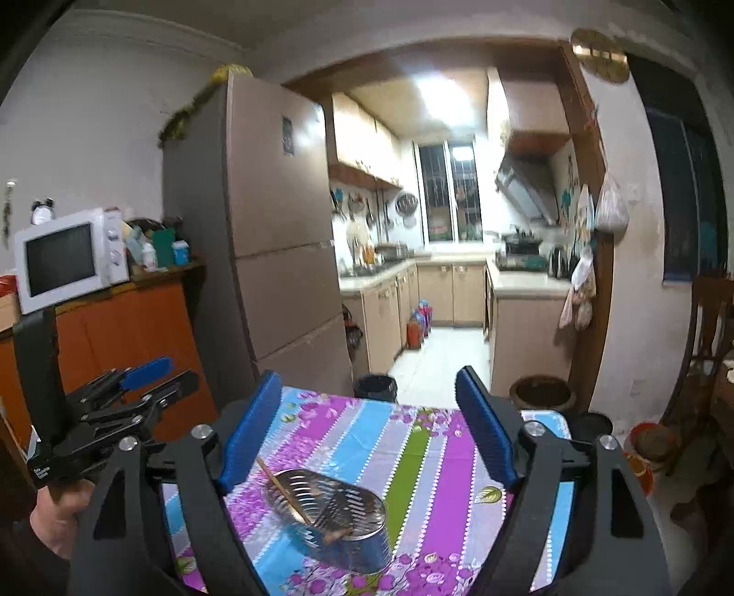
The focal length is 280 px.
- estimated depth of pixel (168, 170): 0.947 m
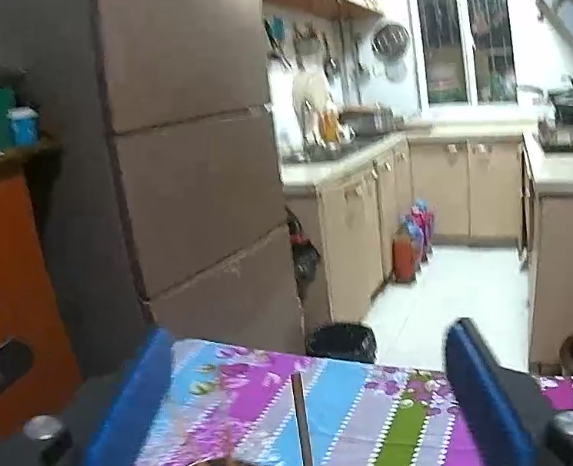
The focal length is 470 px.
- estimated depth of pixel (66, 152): 0.982 m
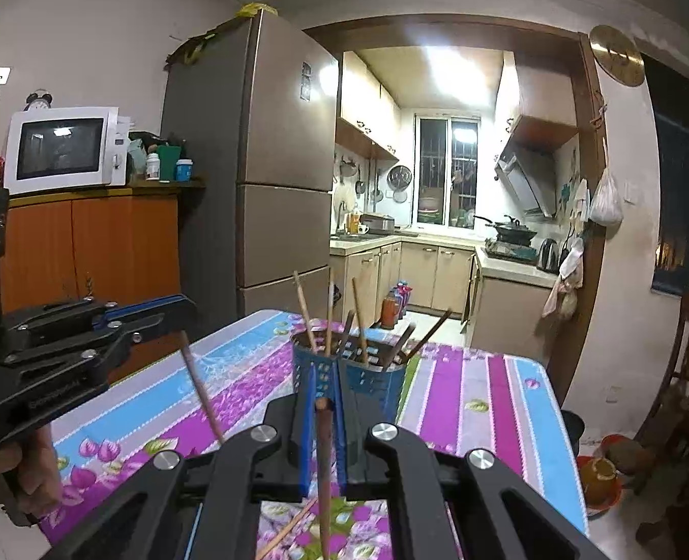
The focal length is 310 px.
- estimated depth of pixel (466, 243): 2.965 m
